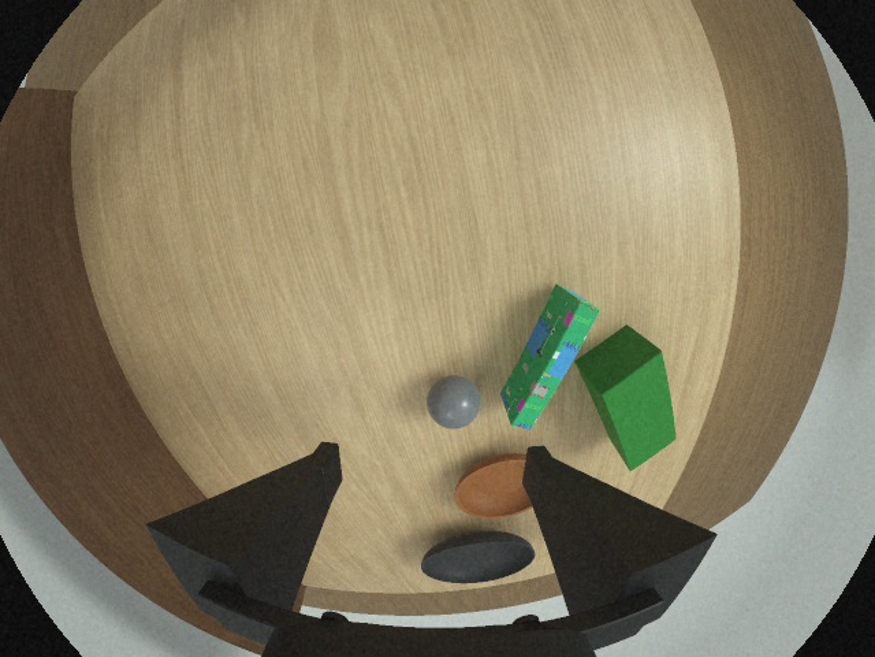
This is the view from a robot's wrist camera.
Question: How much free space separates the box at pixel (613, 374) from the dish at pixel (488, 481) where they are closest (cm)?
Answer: 7 centimeters

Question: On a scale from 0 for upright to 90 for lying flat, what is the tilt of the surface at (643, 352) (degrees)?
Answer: 0°

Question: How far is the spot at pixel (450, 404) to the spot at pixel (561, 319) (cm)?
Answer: 10 centimeters

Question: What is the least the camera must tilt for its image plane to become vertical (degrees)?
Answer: 67°

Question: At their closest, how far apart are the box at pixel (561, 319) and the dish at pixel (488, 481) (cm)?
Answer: 6 centimeters

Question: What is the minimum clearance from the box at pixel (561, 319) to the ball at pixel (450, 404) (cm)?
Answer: 2 centimeters

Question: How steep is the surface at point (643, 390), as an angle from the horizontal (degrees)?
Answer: 0°

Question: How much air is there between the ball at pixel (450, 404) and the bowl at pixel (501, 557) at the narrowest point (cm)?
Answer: 19 centimeters

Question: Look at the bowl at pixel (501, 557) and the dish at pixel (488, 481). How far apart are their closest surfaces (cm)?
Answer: 3 centimeters

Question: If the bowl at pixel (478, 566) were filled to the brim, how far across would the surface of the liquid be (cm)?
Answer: 16 centimeters

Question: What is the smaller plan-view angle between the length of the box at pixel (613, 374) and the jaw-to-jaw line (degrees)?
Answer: 53°

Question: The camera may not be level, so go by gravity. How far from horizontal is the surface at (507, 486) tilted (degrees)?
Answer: 2°

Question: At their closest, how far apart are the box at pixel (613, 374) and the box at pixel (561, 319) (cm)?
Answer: 3 centimeters

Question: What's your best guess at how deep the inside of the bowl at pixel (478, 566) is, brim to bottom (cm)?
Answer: 4 centimeters

